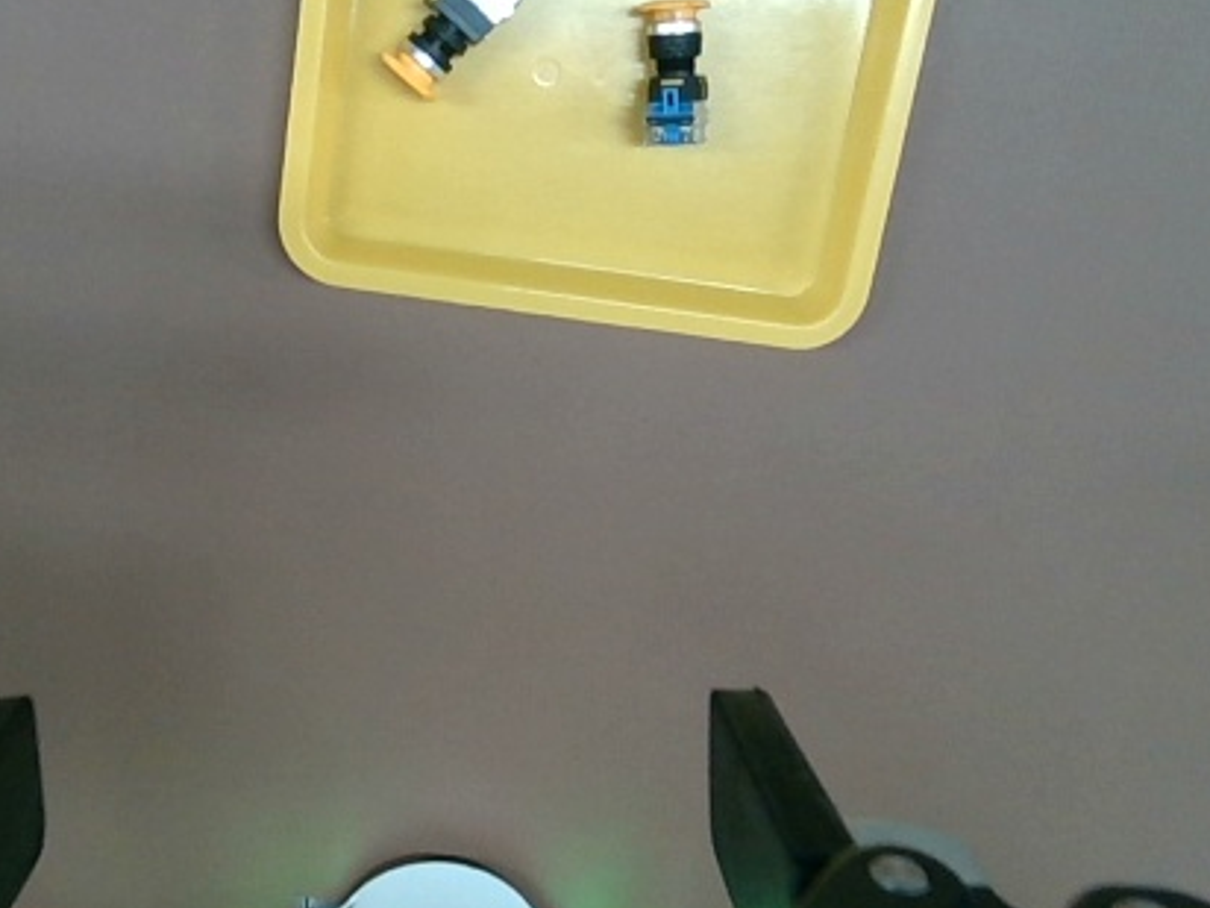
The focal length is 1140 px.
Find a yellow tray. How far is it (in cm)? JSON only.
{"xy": [512, 192], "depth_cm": 65.3}
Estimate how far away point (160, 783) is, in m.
0.748
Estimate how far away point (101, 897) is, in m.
0.771
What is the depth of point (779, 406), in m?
0.677
